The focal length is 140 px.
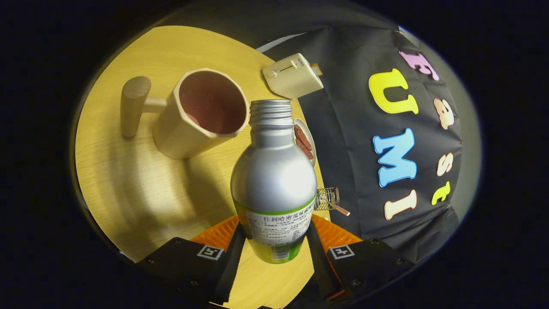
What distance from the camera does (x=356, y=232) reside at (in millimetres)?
684

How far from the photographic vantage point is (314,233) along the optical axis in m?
0.102

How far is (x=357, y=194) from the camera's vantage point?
67.4cm

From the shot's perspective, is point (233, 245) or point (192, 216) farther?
point (192, 216)

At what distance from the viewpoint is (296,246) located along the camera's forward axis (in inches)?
4.38

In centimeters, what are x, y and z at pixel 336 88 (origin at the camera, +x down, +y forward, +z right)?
(-45.3, 62.8, 32.1)

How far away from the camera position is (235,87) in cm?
15.2

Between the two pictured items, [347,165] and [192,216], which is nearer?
[192,216]

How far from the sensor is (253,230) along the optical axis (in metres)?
0.095

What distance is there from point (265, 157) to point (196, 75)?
144 mm

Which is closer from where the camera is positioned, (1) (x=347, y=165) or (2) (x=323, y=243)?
(2) (x=323, y=243)

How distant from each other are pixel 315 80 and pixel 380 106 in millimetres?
441

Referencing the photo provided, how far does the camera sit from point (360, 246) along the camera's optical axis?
64mm

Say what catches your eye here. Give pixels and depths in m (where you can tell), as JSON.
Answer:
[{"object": "bench", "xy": [128, 184]}, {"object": "open bottle", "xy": [274, 180], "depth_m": 0.077}, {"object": "cup", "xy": [201, 113], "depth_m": 0.187}]

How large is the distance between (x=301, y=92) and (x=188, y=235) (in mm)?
590

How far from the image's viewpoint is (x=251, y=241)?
0.110m

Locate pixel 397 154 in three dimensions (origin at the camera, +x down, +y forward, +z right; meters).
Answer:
(-0.036, 0.544, 0.637)

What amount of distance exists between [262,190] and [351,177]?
732 mm
